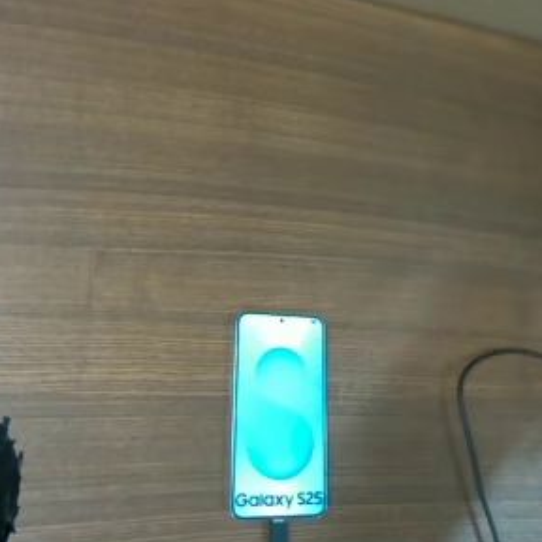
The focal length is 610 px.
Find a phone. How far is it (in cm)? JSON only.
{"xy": [281, 364], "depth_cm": 46.3}
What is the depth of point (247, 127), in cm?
52.4
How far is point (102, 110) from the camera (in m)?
0.484
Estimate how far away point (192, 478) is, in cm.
42.3
